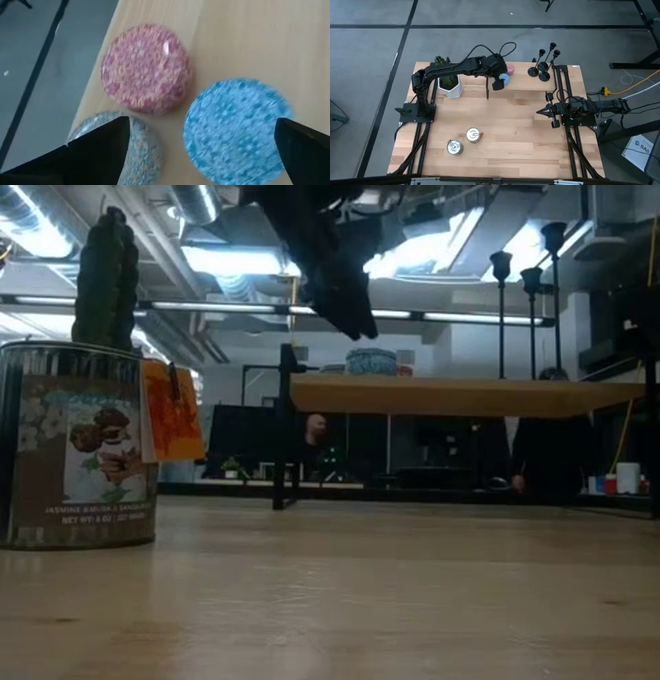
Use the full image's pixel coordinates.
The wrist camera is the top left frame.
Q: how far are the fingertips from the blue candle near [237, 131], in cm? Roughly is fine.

approx. 3 centimetres

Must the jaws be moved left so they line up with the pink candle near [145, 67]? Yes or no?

yes

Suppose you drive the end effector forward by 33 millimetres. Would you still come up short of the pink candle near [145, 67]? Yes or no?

yes

